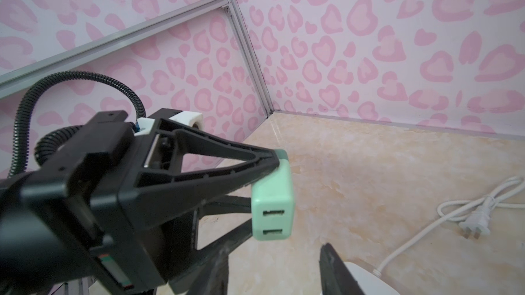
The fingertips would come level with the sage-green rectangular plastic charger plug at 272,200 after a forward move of 2.2 centimeters.
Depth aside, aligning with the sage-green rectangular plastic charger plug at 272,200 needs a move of 0.1 centimeters to the right and 1.4 centimeters up.
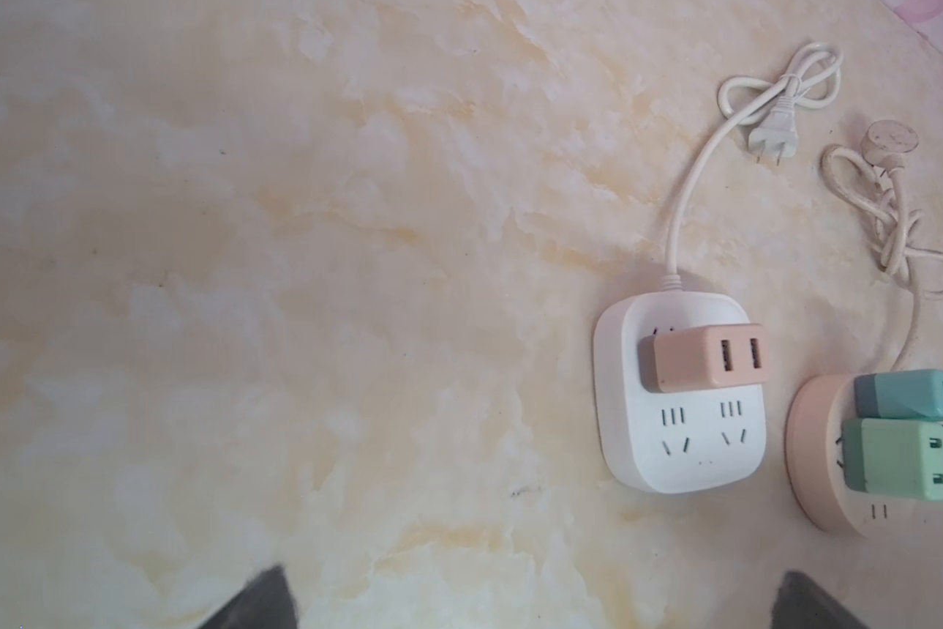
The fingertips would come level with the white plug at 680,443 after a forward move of 13.6 centimeters.
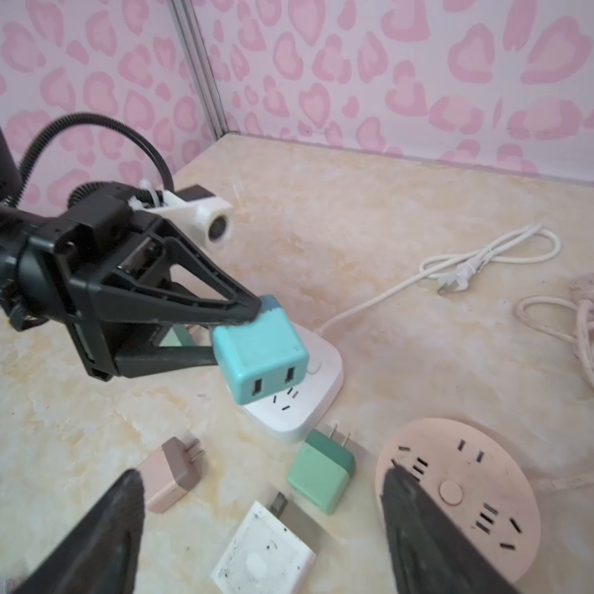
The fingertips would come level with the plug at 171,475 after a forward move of 13.4 centimeters.
